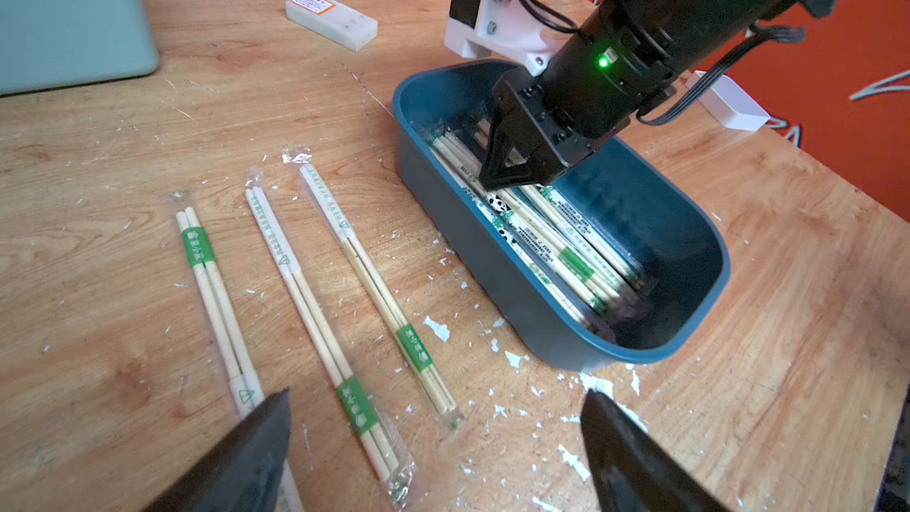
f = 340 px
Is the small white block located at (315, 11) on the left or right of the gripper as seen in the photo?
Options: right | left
left

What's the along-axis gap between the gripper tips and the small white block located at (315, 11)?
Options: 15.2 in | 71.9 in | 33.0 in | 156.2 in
15.2 in

